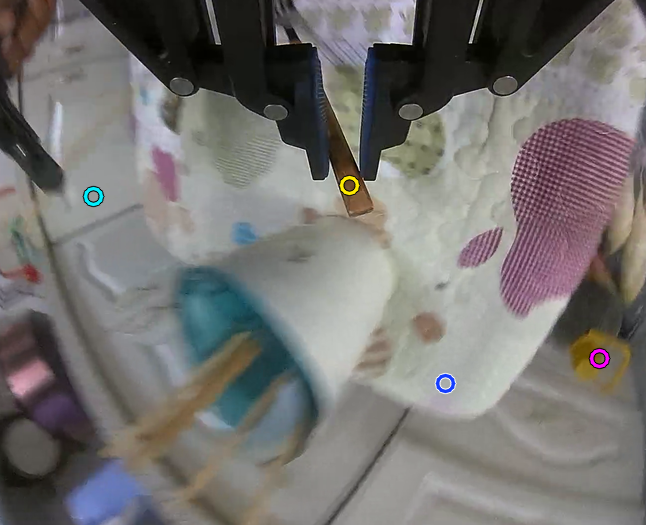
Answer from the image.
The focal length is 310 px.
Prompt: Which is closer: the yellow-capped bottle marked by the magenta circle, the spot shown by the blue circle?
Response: spot shown by the blue circle

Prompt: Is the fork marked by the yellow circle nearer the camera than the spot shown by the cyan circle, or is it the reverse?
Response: fork marked by the yellow circle

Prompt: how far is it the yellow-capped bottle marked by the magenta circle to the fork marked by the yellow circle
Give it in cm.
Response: 42.8

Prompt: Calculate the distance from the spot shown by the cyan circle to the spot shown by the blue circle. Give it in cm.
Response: 91.8

